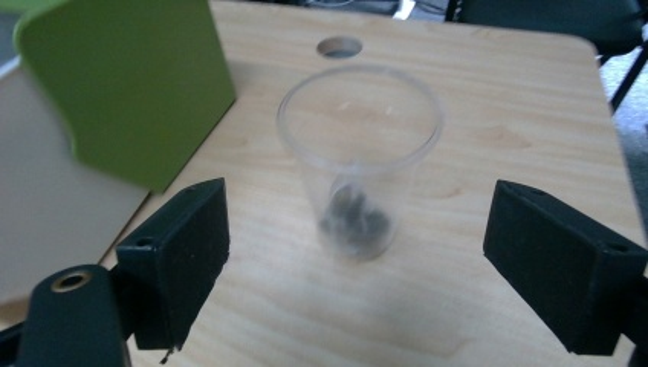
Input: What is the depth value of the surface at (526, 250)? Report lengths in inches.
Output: Maybe 3 inches.
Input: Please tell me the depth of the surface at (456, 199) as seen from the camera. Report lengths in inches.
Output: About 9 inches.
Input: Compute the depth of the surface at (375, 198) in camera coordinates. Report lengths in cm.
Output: Depth: 14 centimeters.
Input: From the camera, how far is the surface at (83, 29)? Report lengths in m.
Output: 0.16 meters or so.
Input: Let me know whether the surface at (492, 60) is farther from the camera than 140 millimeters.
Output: Yes
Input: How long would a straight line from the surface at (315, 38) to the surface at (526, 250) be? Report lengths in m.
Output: Roughly 0.35 meters in a straight line.
